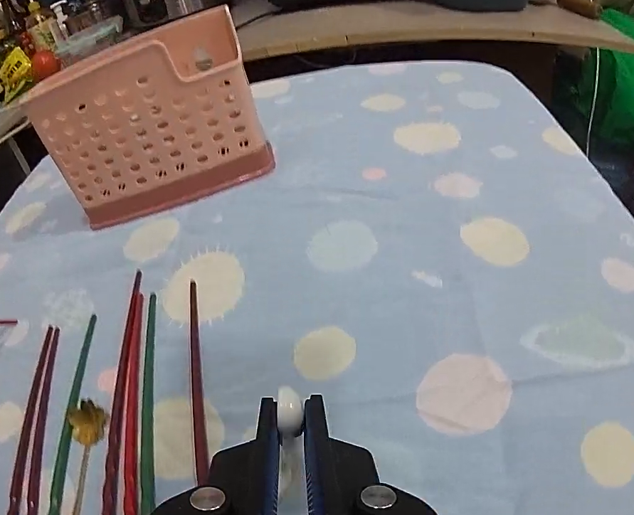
Operator: How much is the distance from pixel (447, 195) to pixel (538, 242)? (Unit: centimetres) Answer in a sentence.
Robot: Between pixel (447, 195) and pixel (538, 242), the distance is 8 centimeters.
Operator: Give a pixel on any tabletop, and its distance along the optical axis in centimetres. It may not be in the frame, in which case answer 'absent'.
Robot: (504, 196), 31 centimeters
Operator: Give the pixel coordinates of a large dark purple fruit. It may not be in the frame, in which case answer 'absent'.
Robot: absent
